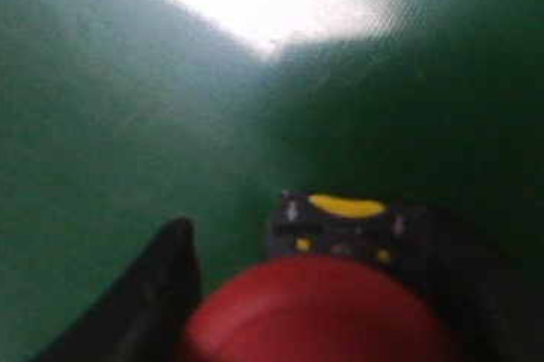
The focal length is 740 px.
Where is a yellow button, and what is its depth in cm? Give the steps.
Pixel: (338, 205)
Edge pixels: (312, 203), (382, 211)
Apparent span = √((382 − 312)² + (211 − 203)²) = 70 px
Real span ≈ 1.0 cm
Depth = focal length × real span / apparent span = 740 × 1.0 / 70 = 10.6 cm
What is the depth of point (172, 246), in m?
0.101
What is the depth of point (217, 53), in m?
0.166
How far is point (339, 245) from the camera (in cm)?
10.2
